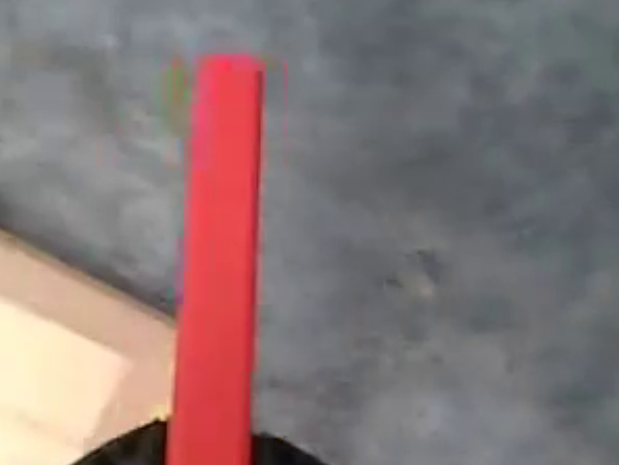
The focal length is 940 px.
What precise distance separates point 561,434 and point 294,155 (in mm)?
78

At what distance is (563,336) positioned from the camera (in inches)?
7.43

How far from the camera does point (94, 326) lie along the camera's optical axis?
6.92 inches

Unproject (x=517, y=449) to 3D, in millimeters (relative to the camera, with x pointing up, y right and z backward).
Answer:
(-44, 42, -190)

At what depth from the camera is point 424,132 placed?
0.606ft

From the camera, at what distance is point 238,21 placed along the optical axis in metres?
0.181

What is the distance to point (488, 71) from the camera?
0.606 feet

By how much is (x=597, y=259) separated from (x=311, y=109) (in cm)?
6.4

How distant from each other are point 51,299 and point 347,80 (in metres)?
0.070

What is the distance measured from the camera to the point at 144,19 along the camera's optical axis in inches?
7.08

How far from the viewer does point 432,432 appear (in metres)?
0.189

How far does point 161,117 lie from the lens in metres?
0.181

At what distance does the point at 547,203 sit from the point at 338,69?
48 mm

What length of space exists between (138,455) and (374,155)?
0.089 meters

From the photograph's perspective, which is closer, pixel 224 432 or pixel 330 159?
pixel 224 432

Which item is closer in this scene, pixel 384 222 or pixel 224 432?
pixel 224 432

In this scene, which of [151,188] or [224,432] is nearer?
[224,432]

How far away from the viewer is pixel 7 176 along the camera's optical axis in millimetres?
180

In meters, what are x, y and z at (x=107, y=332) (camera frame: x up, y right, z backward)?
(-0.019, -0.038, -0.175)

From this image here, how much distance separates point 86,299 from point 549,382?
93mm

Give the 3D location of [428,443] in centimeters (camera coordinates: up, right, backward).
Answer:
(-4.3, 2.4, -18.9)
